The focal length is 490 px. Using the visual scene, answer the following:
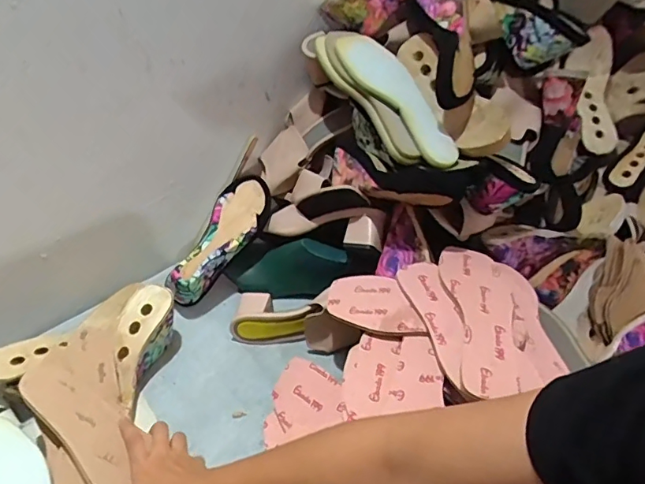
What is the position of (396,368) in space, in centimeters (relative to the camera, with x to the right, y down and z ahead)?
(8.4, 14.5, 56.5)

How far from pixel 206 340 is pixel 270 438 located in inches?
7.39

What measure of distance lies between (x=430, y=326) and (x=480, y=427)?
27.8 cm

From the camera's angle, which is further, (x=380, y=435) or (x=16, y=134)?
(x=16, y=134)

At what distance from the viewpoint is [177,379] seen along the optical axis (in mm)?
680

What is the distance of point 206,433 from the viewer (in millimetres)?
627

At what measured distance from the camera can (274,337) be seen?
0.72 m

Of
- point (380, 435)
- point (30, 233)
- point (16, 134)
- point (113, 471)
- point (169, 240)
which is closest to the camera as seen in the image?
point (380, 435)

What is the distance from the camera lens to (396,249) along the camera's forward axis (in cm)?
70.4

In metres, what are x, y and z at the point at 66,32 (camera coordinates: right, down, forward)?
(-0.291, -0.238, 0.562)

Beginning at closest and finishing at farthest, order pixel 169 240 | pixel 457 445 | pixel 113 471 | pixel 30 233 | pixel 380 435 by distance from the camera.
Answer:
pixel 457 445 → pixel 380 435 → pixel 113 471 → pixel 30 233 → pixel 169 240

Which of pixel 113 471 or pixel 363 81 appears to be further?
pixel 363 81

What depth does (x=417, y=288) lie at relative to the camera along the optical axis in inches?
24.63

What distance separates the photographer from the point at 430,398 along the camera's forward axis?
0.53 meters

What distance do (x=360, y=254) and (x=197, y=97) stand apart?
330 mm

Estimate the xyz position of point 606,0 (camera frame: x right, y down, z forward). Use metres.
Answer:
(0.546, -0.464, 0.950)

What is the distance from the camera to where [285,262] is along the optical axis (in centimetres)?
76.6

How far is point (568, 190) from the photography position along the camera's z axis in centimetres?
82.6

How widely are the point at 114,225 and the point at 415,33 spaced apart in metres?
0.54

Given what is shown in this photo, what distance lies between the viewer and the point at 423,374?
21.78 inches

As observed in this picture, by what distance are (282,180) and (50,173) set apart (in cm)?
32.7

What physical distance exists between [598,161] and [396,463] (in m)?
0.79

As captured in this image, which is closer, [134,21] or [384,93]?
[134,21]
